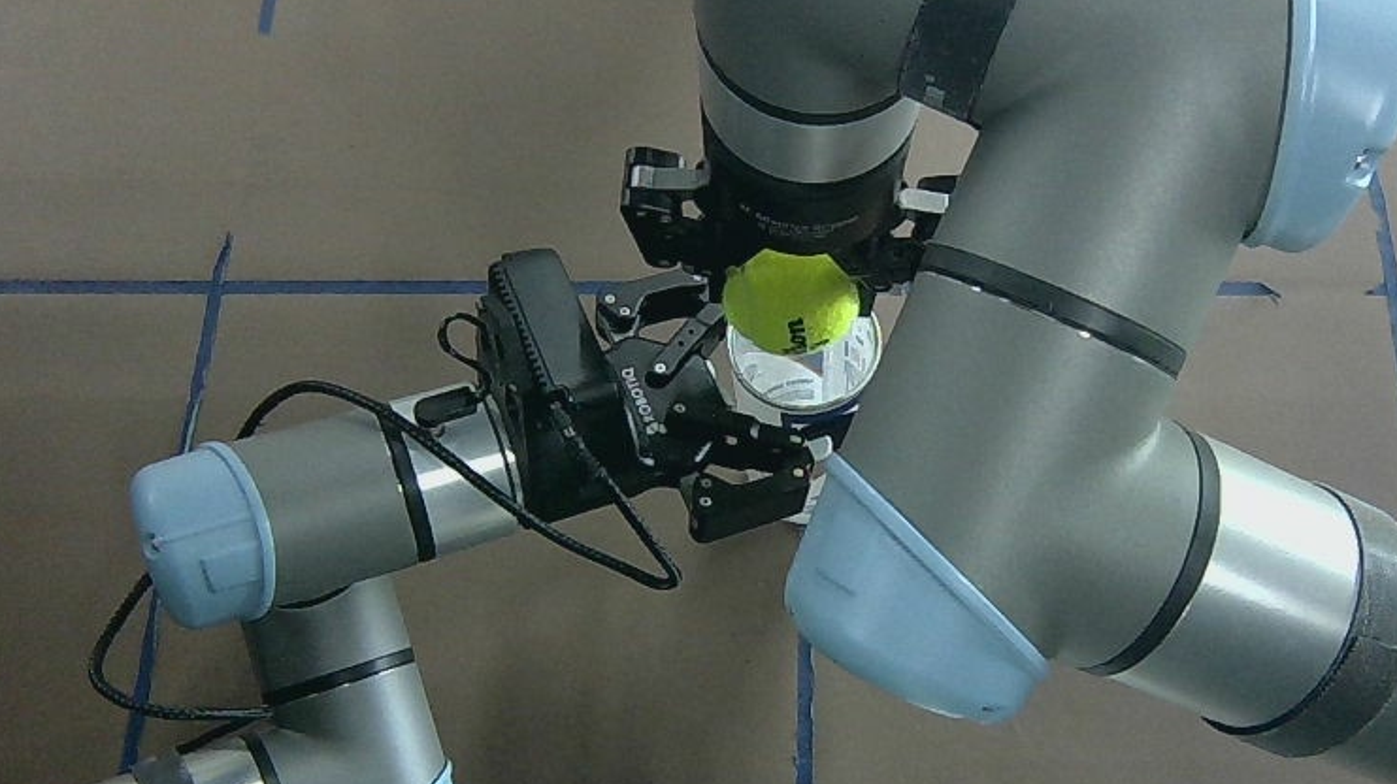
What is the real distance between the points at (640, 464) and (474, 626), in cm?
26.2
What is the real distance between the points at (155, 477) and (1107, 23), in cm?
43.3
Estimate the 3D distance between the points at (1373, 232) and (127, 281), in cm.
85.5
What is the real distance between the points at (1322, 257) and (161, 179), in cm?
81.2
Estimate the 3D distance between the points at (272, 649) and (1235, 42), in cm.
53.2
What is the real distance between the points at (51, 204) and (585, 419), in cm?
56.0
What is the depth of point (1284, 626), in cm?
35.0
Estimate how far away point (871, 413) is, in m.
0.344
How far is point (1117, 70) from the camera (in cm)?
31.9
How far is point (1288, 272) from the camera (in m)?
0.903
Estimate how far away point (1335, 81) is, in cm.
31.3
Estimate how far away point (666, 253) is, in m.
0.555
